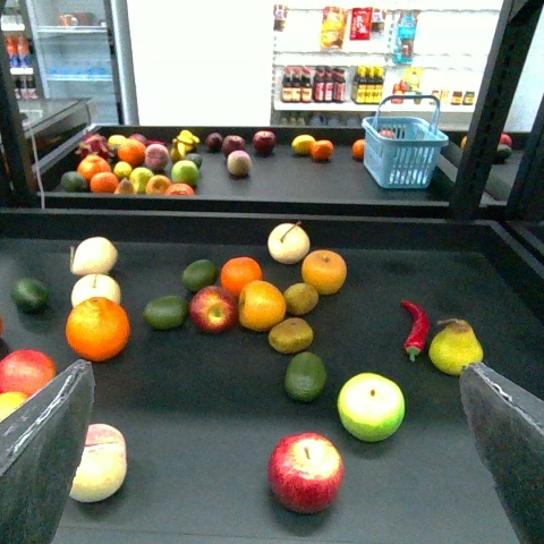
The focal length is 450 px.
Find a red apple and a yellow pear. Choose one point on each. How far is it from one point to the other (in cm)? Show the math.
Red apple: at (305, 469), depth ≈ 48.7 cm
Yellow pear: at (455, 346), depth ≈ 68.1 cm
Gap in the image plane ≈ 27.7 cm
Depth gap = 68.1 - 48.7 = 19.4 cm
Total distance = √(gap in the image plane² + depth gap²) = √(27.7² + 19.4²) = 33.8 cm
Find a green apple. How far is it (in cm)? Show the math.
Location: (372, 406)
Edges: (339, 392), (402, 423)
Span in pixels = √((402 - 339)² + (423 - 392)²) = 70 px
Real span ≈ 8.6 cm
Depth = focal length · real span / span in pixels = 450 · 8.6 / 70 = 55.3 cm
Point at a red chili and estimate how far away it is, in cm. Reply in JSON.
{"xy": [417, 326], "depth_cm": 76.4}
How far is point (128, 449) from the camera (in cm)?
57.9
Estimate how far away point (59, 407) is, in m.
0.086
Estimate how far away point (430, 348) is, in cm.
71.4
